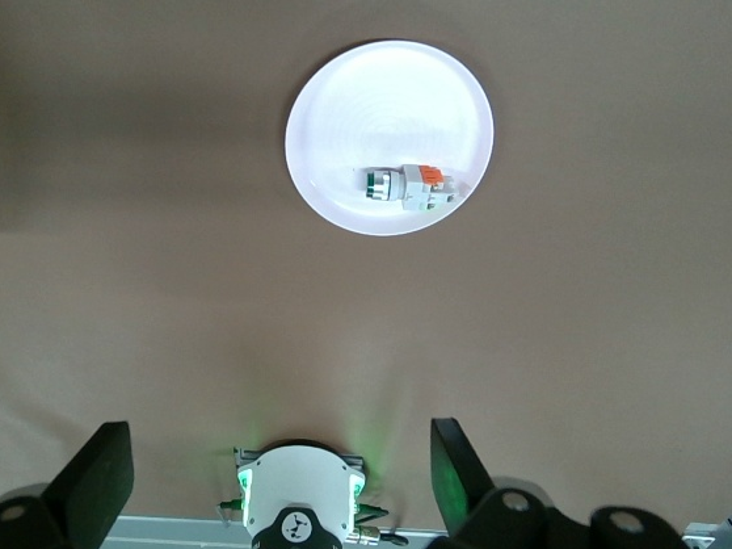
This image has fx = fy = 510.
Prompt: Grasp planning: width of the white plate at (395, 103)? Give it in m. Format: JSON
Response: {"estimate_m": 0.186}

Prompt: distance from camera to the white plate at (395, 103)? Give it in m. Format: JSON
Response: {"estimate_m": 0.448}

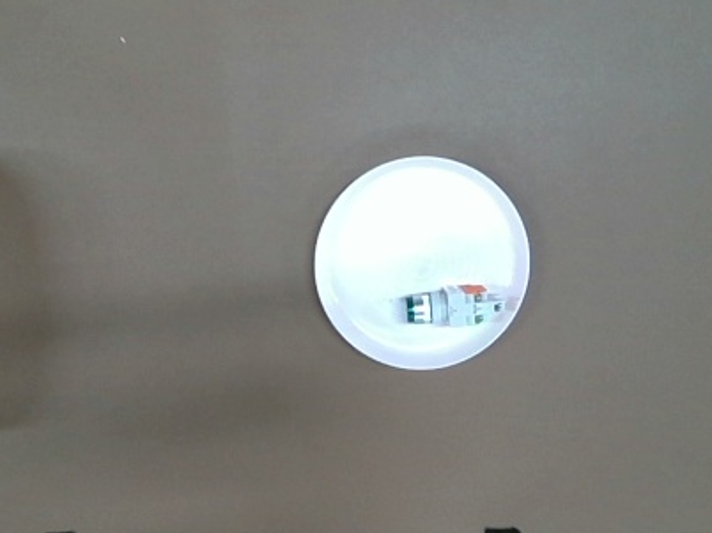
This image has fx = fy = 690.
Prompt: distance from camera to the white plate at (420, 224)? Give it in m. Format: JSON
Response: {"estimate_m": 0.600}

